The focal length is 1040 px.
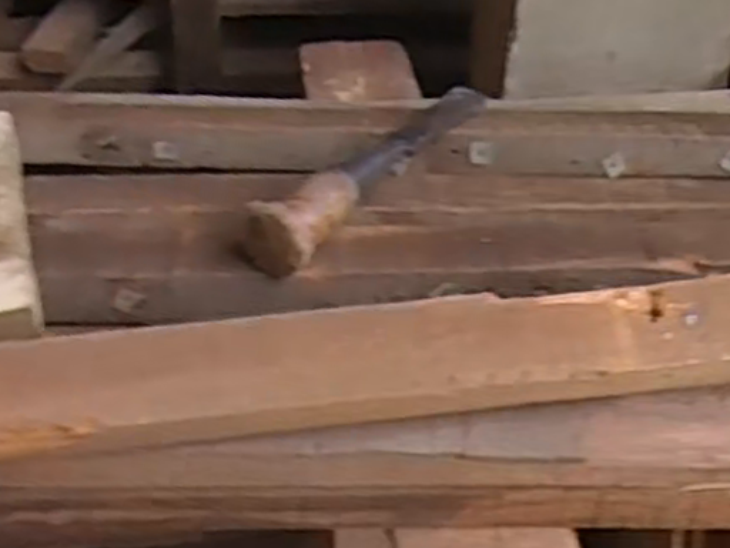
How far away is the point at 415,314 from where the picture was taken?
22.18 inches

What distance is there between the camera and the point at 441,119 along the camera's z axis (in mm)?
753

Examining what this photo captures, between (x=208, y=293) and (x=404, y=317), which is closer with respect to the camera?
(x=404, y=317)

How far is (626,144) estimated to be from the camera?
740 millimetres

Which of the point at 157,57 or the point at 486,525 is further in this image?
the point at 157,57

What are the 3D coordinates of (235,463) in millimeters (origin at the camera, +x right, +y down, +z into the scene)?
(-71, 104, 568)

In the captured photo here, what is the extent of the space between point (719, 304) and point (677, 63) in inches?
16.34

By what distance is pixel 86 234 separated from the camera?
2.255ft

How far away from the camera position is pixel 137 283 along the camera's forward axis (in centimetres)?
65.3

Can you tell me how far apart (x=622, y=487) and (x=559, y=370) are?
9.4cm

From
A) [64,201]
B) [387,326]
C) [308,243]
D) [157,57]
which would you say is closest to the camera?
[387,326]

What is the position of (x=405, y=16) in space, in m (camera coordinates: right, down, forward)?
(0.046, -0.292, 1.181)

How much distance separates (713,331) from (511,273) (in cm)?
14.5

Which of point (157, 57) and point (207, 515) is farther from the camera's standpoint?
point (157, 57)

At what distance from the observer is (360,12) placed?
118.3cm

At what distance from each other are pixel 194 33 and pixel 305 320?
70.2cm

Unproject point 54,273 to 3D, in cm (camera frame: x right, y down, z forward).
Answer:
(-19.7, 0.0, 65.4)

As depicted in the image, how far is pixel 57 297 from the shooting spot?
25.71 inches

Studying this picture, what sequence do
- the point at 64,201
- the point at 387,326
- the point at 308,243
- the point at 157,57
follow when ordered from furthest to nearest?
the point at 157,57
the point at 64,201
the point at 308,243
the point at 387,326

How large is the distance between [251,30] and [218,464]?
73.7 cm

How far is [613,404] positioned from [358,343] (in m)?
0.148

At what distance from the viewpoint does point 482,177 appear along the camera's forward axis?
0.724 m

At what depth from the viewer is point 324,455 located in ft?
1.887
